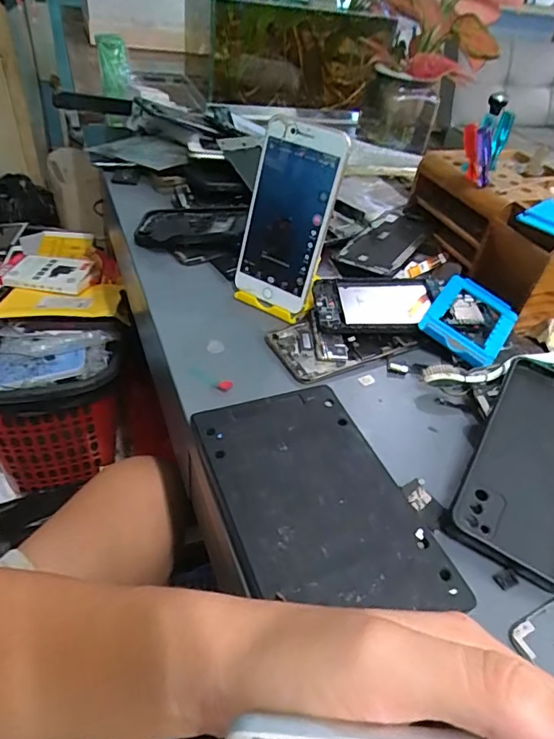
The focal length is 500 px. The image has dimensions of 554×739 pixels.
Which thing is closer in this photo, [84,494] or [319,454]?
[319,454]

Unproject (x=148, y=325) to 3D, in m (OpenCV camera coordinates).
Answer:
(-0.240, -0.083, 0.926)

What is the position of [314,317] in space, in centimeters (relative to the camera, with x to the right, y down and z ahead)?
(3.4, -4.7, 44.9)

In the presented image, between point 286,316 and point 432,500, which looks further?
point 286,316

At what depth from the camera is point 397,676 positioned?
5.71 inches

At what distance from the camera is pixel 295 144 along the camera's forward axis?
40.5cm

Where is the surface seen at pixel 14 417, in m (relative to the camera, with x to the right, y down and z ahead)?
(-0.471, 0.086, 0.887)

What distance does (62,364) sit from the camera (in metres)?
0.883

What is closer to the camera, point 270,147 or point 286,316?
point 270,147

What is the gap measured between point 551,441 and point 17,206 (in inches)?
75.27

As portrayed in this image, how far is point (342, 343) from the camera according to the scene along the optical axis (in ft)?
1.422

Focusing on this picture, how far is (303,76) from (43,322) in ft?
2.327

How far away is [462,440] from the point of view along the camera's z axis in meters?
0.373

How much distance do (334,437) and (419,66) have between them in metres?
0.663

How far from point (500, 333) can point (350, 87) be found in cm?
67.5

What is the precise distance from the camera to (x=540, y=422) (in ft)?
1.194

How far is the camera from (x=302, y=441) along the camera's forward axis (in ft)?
1.106

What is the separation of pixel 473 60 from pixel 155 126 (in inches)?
19.62

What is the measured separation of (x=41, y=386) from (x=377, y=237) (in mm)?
624

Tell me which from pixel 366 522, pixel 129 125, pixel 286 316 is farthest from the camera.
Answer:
pixel 129 125

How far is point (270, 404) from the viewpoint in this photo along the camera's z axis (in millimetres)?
362

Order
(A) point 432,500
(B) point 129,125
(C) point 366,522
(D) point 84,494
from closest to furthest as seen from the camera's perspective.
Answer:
1. (C) point 366,522
2. (A) point 432,500
3. (D) point 84,494
4. (B) point 129,125

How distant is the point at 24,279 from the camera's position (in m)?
1.010
